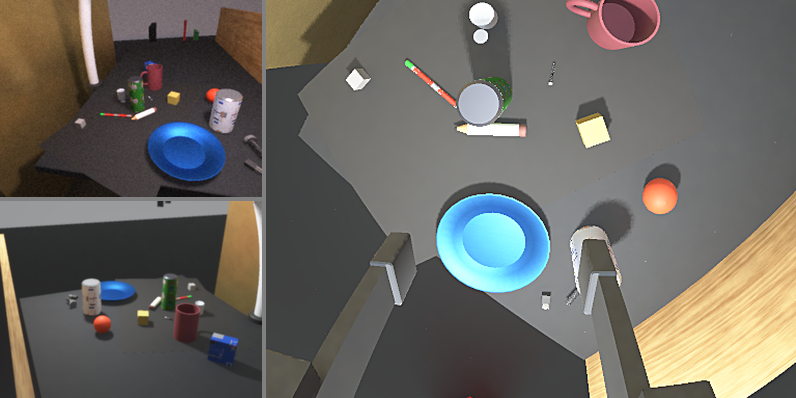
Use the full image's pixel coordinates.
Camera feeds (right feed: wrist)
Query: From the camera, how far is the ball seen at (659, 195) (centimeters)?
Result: 46.5
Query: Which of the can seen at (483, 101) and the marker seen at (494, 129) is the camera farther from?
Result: marker
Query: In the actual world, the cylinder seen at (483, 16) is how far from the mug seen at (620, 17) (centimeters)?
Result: 19.4
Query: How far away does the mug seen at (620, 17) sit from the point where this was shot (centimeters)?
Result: 41.3
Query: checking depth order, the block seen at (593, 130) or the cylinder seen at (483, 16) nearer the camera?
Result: cylinder
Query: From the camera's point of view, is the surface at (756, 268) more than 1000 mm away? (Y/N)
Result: N.
